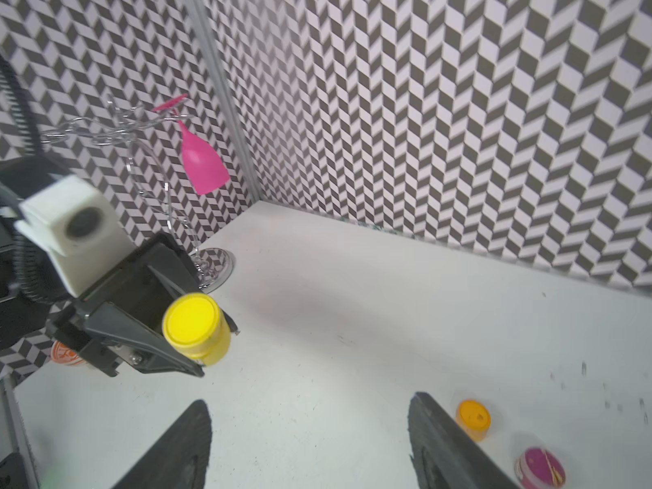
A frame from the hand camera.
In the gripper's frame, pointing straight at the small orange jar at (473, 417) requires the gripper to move down.
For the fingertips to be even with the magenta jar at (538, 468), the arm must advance 9.7 cm.
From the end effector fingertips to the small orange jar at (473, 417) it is 33.4 cm.
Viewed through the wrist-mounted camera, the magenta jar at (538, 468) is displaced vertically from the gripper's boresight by 21.8 cm down.
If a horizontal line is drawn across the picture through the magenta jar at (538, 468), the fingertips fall above it.
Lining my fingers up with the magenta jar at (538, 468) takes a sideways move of 24.7 cm to the right.
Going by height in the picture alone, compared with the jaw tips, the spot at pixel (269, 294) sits higher.
